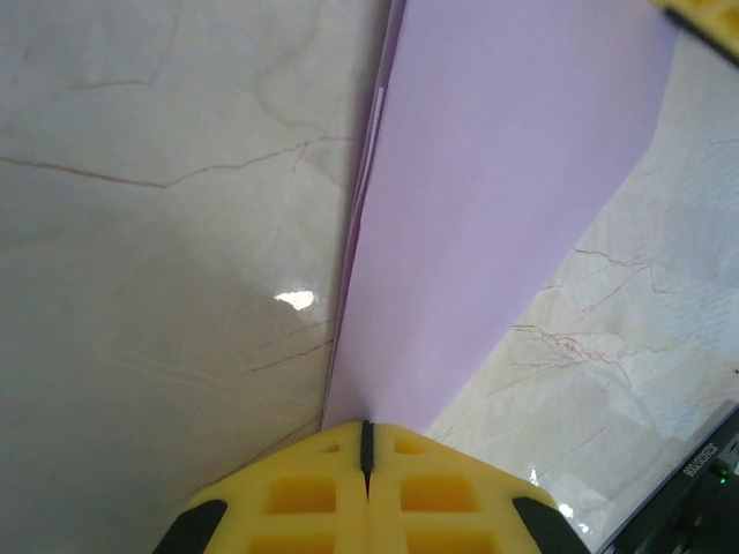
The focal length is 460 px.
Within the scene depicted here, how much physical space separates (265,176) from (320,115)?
0.012 meters

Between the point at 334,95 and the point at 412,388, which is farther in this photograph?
the point at 412,388

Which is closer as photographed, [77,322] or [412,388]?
[77,322]

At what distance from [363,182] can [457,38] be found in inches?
1.17

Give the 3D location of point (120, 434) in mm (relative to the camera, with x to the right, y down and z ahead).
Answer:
(-34, 22, 64)

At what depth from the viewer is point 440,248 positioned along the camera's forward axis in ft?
0.297

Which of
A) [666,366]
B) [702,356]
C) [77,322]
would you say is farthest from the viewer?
[702,356]

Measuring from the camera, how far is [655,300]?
0.564ft

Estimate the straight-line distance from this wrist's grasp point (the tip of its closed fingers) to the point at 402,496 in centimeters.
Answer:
2.5

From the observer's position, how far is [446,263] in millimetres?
93

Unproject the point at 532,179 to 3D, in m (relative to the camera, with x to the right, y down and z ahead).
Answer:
(0.038, -0.022, 0.101)

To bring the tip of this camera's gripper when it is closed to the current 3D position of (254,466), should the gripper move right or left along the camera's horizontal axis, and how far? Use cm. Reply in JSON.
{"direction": "left", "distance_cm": 1.8}

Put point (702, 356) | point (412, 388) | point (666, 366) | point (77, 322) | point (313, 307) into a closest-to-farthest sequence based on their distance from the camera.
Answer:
point (77, 322) → point (313, 307) → point (412, 388) → point (666, 366) → point (702, 356)

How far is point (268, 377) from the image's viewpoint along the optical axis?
0.076 meters

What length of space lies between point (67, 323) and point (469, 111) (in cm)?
7.2

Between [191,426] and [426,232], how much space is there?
53 mm

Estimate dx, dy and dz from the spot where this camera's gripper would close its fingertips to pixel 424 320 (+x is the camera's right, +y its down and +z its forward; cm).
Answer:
(1.2, -2.7, 0.1)

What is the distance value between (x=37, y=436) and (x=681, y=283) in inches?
8.45

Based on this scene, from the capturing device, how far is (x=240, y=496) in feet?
0.209

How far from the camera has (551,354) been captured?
0.440 ft

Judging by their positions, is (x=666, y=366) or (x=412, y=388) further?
(x=666, y=366)

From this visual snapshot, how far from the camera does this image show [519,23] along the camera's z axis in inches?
3.31

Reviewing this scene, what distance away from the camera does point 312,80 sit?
0.064 meters

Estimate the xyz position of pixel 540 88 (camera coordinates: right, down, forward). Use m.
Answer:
(0.037, -0.040, 0.093)

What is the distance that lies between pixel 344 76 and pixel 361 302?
0.124ft

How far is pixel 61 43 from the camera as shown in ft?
0.154

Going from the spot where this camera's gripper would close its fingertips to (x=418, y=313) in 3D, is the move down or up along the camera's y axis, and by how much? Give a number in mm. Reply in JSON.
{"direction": "up", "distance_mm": 28}
